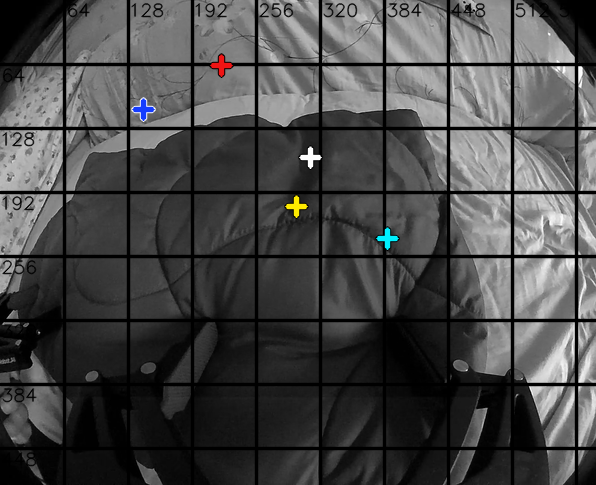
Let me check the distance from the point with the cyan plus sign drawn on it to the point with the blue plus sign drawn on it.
66.6 centimeters
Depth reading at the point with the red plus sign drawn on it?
33.5 centimeters
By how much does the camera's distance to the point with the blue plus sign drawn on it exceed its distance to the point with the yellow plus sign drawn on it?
29.3 centimeters
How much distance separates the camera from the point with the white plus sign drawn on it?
12.4 centimeters
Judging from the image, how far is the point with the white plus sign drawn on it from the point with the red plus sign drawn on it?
43.7 centimeters
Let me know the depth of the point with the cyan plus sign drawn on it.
10.5 centimeters
